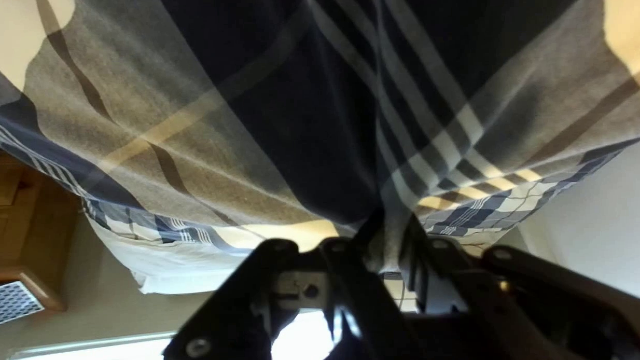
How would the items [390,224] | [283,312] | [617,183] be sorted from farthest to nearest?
[617,183]
[390,224]
[283,312]

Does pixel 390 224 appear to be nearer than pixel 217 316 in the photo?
No

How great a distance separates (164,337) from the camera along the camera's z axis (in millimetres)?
1705

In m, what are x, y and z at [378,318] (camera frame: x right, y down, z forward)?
(0.013, 0.031, 0.086)

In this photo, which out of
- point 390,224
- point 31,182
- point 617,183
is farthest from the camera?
point 31,182

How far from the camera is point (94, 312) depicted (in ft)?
5.57

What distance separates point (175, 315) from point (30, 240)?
2.164 ft

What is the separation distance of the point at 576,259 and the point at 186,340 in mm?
1831

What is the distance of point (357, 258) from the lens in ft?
0.39

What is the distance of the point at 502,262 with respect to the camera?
0.382 feet

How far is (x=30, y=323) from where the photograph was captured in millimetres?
1630

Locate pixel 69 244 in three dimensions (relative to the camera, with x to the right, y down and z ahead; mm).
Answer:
(-1192, 306, 1820)

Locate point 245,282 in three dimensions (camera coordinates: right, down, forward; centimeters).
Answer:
(-2.1, 2.8, 10.5)

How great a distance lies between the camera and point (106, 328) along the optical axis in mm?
1677

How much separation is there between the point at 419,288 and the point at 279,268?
0.05m

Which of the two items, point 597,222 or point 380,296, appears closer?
point 380,296

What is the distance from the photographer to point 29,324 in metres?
1.63

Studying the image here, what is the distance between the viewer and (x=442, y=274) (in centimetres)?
11.0

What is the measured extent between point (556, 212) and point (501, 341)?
1.77 m

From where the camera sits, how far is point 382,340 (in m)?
0.08

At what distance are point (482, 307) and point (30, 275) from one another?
174.1 cm

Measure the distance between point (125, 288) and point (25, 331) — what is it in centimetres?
40.1

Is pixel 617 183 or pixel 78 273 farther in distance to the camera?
pixel 78 273
